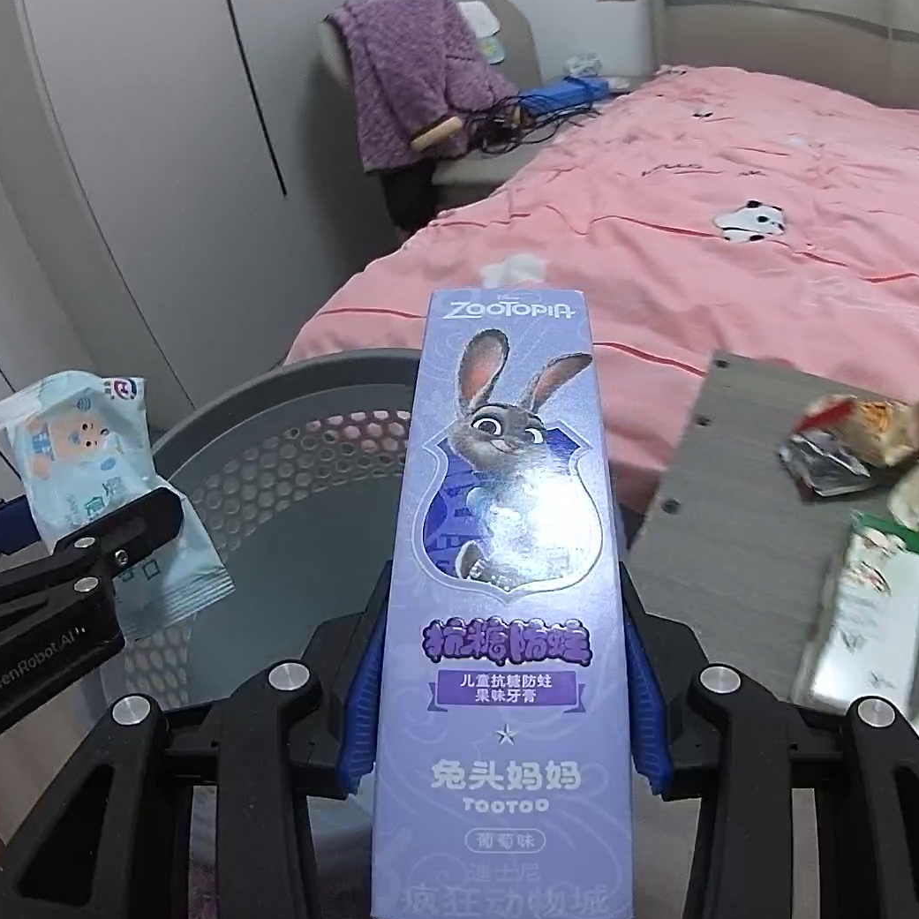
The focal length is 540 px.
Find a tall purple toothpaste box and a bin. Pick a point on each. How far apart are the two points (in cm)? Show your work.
Tall purple toothpaste box: at (505, 599), depth ≈ 9.4 cm
Bin: at (258, 414), depth ≈ 29.7 cm
Offset across the image ≈ 15.3 cm
Depth offset = 29.7 − 9.4 = 20.3 cm
Total distance = √(offset across the image² + depth offset²) = √(15.3² + 20.3²) = 25.4 cm
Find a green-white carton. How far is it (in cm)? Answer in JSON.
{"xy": [874, 608], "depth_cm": 15.1}
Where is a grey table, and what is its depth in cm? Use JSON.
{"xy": [733, 449], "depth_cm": 24.7}
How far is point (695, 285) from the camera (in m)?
0.478
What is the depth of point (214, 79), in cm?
91.8
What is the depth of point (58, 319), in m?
1.173
